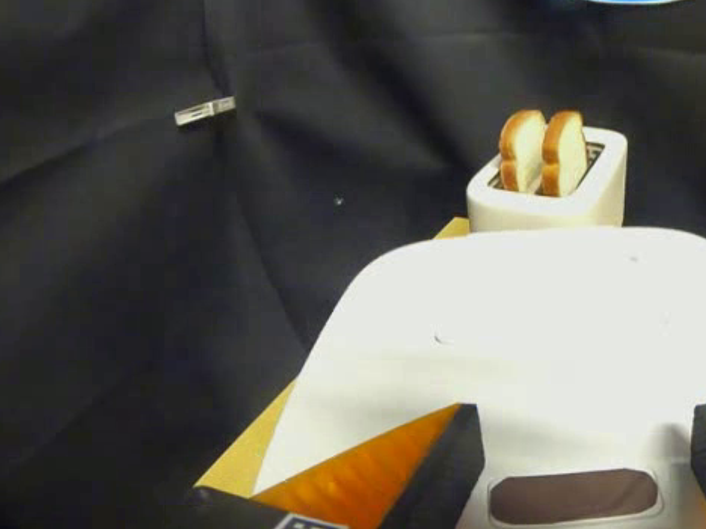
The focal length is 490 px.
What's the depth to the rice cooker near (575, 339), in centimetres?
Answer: 20.8 centimetres from the camera.
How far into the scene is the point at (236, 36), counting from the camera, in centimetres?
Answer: Roughly 71.3 centimetres.
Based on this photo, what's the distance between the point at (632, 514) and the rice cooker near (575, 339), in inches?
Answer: Approximately 4.1 inches.
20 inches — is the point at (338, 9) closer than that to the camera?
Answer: no
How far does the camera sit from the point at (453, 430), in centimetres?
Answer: About 14.4 centimetres from the camera.
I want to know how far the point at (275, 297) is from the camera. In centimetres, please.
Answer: The depth is 95.0 centimetres.
